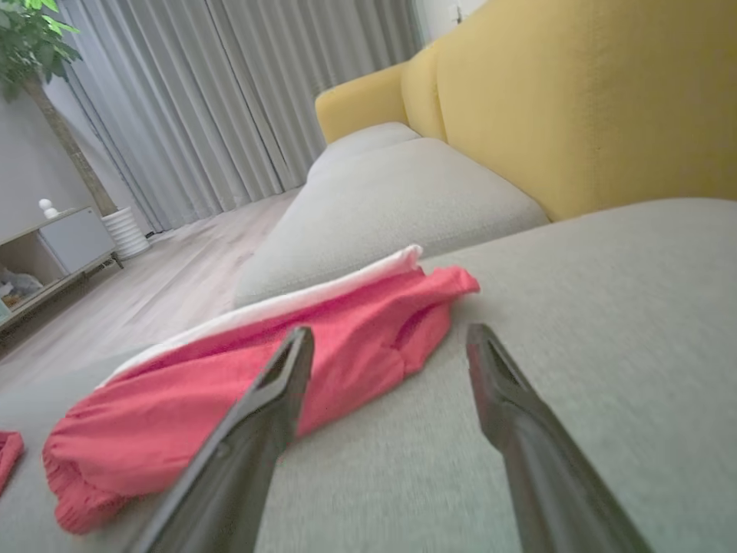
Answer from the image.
Prompt: Range to the shorts at pixel (200, 384) (millimeters)?
Response: 253

Prompt: Range to the spot at pixel (471, 105) (millimeters)?
Response: 1000

Prompt: Range to the spot at pixel (404, 231) (millimeters)?
Response: 616

Prompt: Range to the spot at pixel (368, 471) (millimeters)?
Response: 192

Prompt: Range to the spot at pixel (626, 109) (millimeters)?
Response: 471

Prompt: Range to the spot at pixel (618, 260) (millimeters)?
Response: 303

Prompt: What depth does the camera see the spot at pixel (440, 360) at (millimeters)?
Response: 251

Prompt: The spot at pixel (269, 317) — depth (millimeters)?
Response: 311

